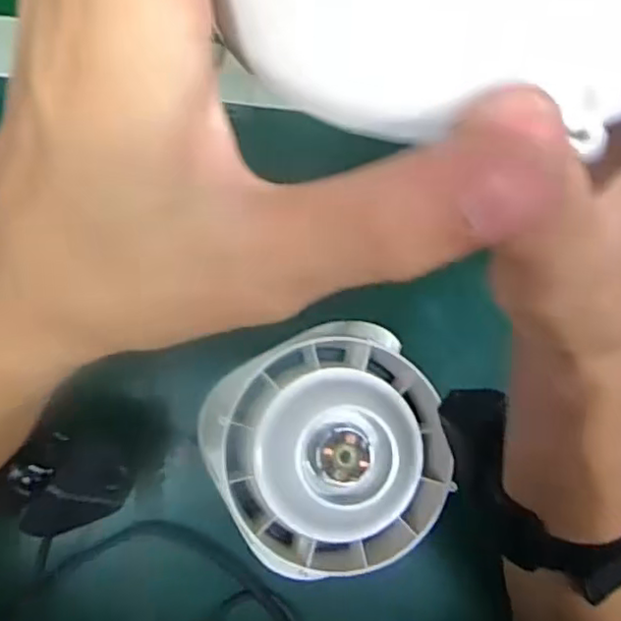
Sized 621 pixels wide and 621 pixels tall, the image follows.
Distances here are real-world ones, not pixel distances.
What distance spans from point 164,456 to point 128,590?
8.0cm

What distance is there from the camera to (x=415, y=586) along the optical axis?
406 mm

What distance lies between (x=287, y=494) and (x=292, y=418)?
0.041 metres

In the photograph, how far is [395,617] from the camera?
398 millimetres

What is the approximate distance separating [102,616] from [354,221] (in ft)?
1.150

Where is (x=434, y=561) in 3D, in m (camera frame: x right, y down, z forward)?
(0.080, 0.163, 0.413)

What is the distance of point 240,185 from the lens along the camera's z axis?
123mm

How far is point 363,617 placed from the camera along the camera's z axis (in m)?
0.393

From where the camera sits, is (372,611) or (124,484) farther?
(372,611)

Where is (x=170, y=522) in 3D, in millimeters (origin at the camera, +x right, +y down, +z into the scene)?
(-84, 127, 380)

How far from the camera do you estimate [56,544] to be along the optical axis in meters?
0.363

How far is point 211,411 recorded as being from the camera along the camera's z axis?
1.273 ft

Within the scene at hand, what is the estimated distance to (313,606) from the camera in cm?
38.3

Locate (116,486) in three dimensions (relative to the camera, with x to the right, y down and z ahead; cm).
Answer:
(-7.7, 7.0, 25.2)

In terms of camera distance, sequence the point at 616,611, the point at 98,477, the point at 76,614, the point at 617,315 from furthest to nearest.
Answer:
the point at 76,614
the point at 616,611
the point at 98,477
the point at 617,315

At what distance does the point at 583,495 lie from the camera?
0.803 ft

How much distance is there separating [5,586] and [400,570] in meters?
0.234

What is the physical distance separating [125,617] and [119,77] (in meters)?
0.348

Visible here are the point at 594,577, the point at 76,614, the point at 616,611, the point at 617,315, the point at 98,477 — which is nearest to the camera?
the point at 617,315

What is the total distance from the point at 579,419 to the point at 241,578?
0.802ft

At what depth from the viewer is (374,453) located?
34.7 cm

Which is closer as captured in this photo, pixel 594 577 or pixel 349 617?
pixel 594 577

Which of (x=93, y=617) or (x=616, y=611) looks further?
(x=93, y=617)
